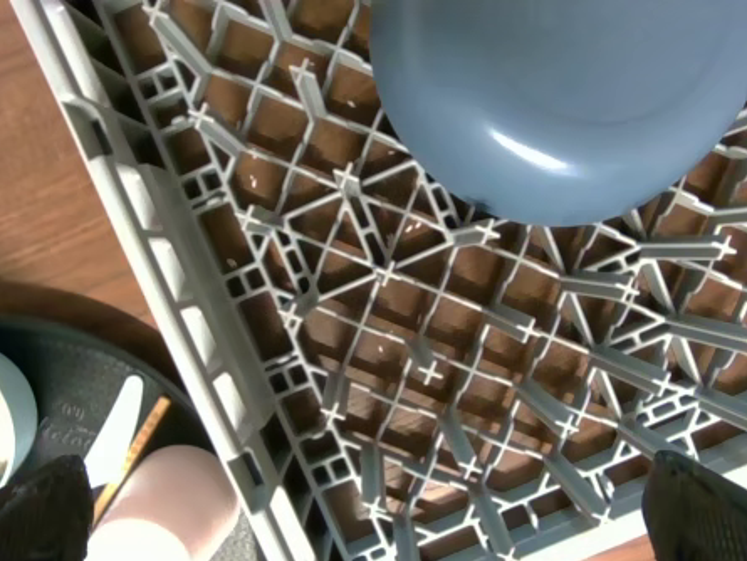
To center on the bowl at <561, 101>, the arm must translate right.
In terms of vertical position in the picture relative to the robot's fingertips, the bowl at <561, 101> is further up.
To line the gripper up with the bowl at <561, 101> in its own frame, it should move 86 mm to the right and 51 mm up.
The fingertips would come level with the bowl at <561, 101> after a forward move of 187 mm.
